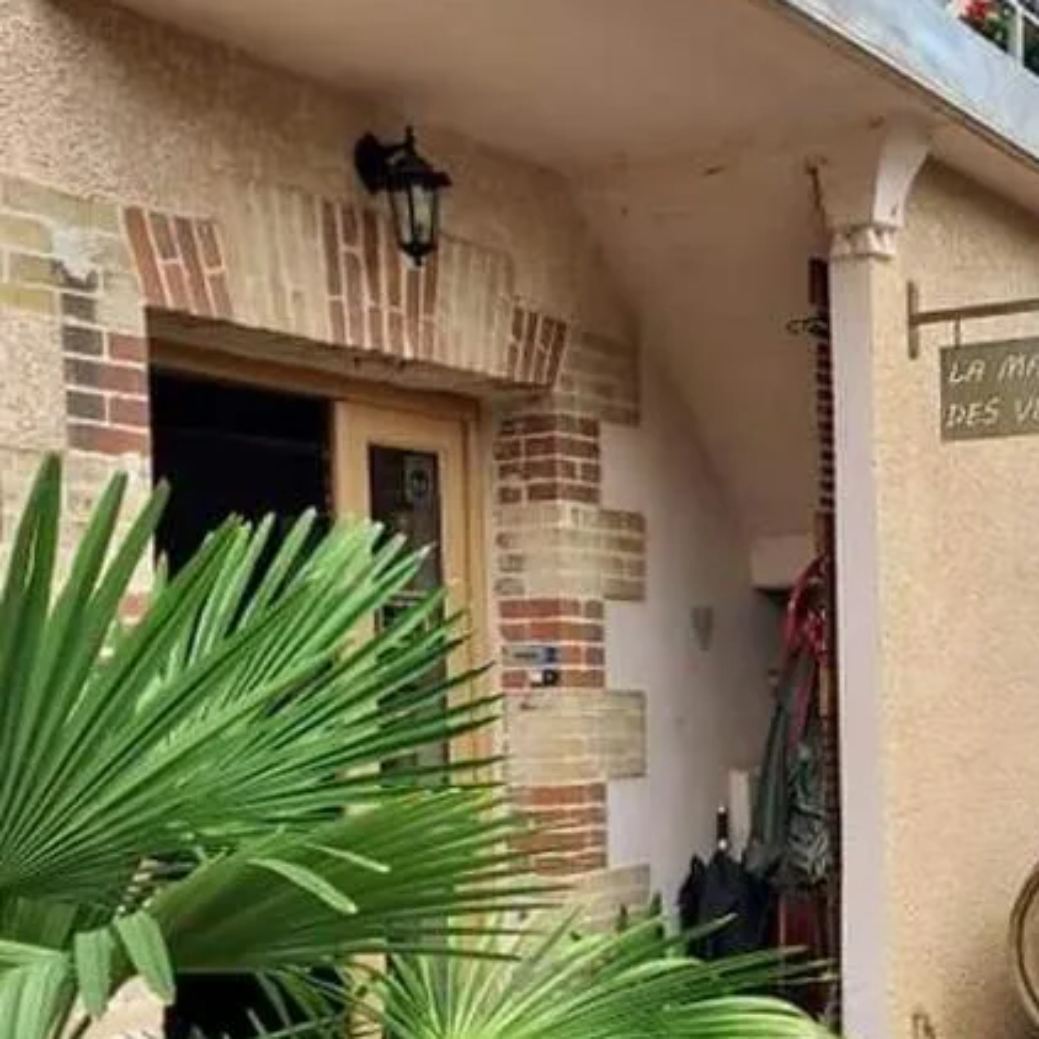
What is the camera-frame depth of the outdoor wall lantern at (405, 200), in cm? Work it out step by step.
Opposite edges: (363, 134), (436, 253)
Real span parallel to the image plane ≈ 33.8 cm
Span in the image = √((436 - 363)² + (253 - 134)²) = 140 px
Focal length ≈ 1820 px
Depth = focal length × real span / span in the image = 1820 × 33.8 / 140 = 439.4 cm
